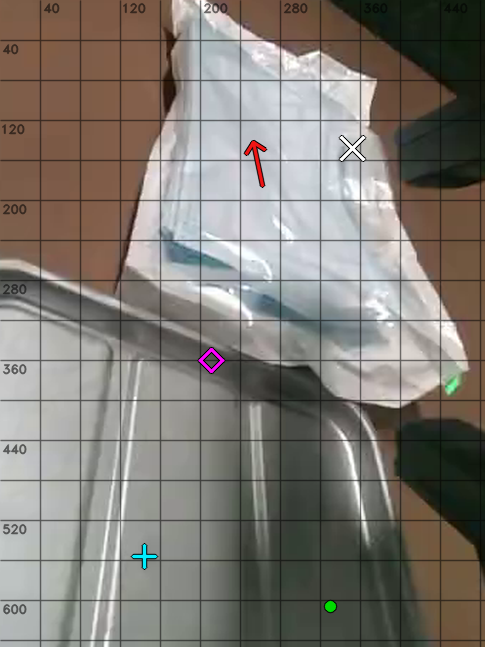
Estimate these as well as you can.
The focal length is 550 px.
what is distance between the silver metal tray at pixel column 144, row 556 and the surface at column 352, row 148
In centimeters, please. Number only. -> 22.1
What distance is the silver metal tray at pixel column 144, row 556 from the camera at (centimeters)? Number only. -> 13.1
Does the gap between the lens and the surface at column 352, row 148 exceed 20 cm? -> yes
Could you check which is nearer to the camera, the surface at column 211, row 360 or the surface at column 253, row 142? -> surface at column 211, row 360
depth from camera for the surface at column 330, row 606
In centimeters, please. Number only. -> 15.4
